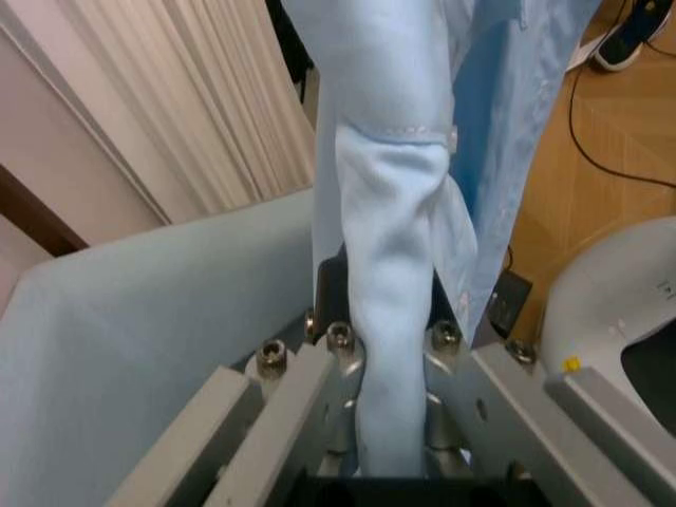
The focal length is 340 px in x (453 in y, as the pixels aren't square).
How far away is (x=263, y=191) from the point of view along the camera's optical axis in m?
1.193

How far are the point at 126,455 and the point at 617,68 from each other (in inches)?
68.41

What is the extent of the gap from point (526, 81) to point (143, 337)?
69.0 centimetres

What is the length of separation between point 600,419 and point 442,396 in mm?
36

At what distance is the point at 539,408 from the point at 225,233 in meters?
0.612

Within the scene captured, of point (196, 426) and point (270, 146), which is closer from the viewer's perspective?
point (196, 426)

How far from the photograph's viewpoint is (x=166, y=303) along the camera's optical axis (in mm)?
630

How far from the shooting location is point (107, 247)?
60.0 cm

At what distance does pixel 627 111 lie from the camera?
1.187 metres

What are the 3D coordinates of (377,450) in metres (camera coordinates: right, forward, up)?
(0.012, 0.095, -0.041)

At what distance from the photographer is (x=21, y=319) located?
1.690ft

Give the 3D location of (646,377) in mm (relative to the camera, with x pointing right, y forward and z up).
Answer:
(595, 653, -177)

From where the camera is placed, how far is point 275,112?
3.525 ft

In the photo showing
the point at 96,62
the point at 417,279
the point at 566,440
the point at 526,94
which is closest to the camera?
the point at 566,440

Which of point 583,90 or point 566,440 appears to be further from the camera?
point 583,90

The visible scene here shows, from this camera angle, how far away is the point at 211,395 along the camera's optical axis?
0.075 meters

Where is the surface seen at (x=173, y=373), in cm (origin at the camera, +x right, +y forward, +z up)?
(-33.6, 70.6, -18.5)

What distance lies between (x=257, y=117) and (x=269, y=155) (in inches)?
4.27

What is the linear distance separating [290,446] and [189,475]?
0.060 ft

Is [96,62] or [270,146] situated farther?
[270,146]

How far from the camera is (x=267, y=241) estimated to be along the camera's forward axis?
2.130 ft

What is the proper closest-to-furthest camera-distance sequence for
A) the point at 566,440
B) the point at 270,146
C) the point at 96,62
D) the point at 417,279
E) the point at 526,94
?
the point at 566,440 < the point at 417,279 < the point at 526,94 < the point at 96,62 < the point at 270,146

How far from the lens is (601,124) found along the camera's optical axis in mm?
1198
